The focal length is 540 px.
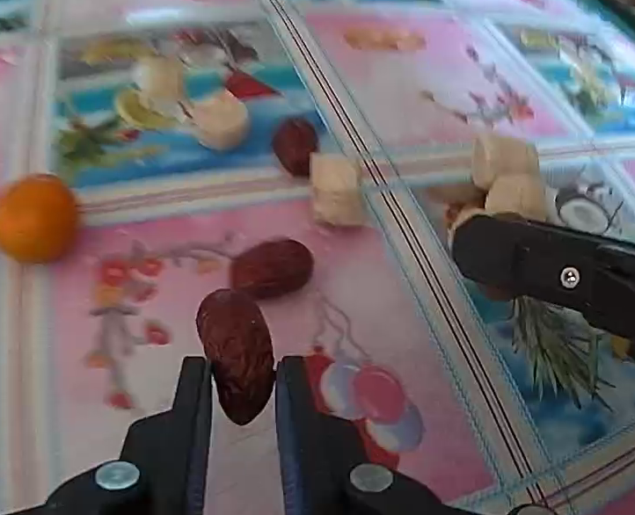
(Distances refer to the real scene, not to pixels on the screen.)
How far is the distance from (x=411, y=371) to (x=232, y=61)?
0.588 ft

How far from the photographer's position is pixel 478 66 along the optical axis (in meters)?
0.30

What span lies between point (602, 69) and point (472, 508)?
1.068ft

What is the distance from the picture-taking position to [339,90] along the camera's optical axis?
25.6cm

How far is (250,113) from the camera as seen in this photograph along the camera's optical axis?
0.766 ft

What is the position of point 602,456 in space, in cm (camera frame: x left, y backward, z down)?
(-9.5, -15.2, 6.5)

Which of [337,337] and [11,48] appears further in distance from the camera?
[11,48]

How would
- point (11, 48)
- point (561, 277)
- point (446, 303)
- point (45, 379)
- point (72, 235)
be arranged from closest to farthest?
point (561, 277)
point (45, 379)
point (72, 235)
point (446, 303)
point (11, 48)

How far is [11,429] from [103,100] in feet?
0.52

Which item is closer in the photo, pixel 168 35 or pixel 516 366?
pixel 516 366

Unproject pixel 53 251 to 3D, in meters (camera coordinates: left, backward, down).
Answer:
(0.084, -0.159, -0.001)

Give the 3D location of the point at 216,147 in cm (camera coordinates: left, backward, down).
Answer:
(4.0, -21.4, -4.5)

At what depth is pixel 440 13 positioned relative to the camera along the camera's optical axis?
0.34 meters

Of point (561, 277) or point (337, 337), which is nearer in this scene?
point (561, 277)

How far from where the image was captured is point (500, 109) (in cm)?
27.1

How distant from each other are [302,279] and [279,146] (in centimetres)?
6.4

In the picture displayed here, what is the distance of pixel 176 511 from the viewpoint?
0.07 meters

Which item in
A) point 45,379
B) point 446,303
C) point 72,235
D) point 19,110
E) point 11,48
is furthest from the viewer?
point 11,48

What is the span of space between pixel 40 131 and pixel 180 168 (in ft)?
0.23

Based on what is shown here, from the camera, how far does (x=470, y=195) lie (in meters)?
0.22

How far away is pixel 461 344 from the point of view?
17.5cm

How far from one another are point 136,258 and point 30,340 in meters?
0.05

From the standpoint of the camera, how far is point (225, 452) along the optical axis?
0.14 meters
